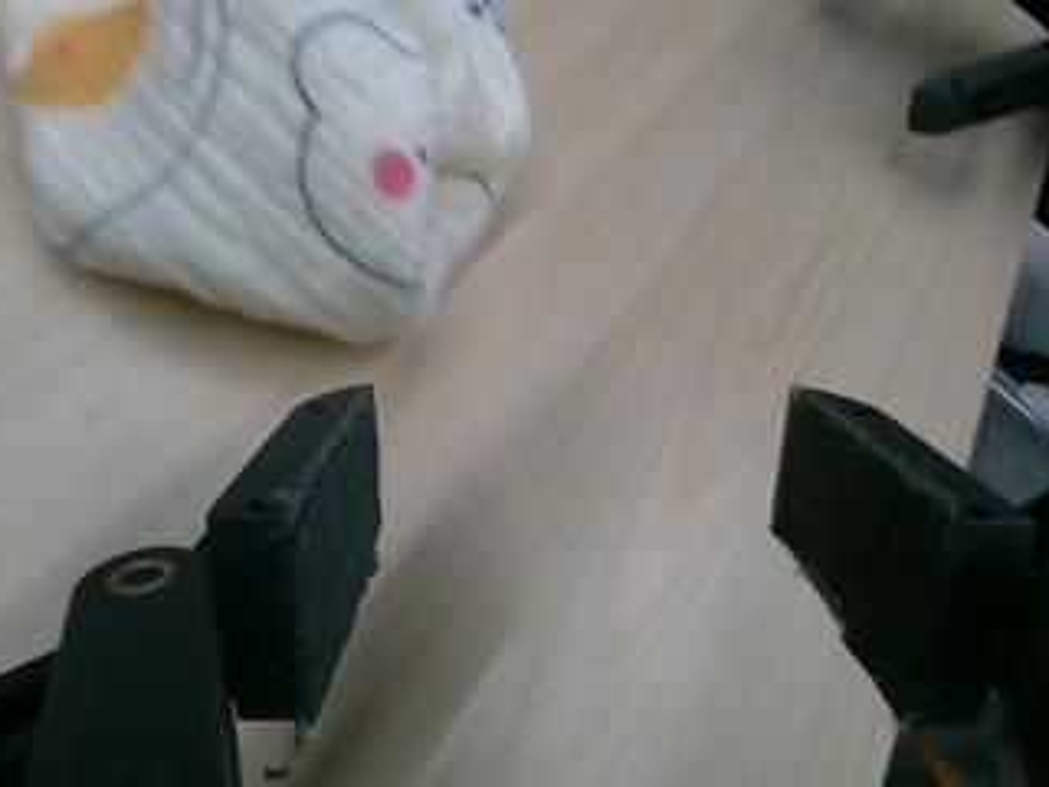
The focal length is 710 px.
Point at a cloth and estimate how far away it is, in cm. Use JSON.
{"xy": [250, 149], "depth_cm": 12.3}
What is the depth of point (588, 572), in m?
0.148
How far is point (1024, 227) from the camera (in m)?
0.274
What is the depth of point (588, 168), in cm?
19.9
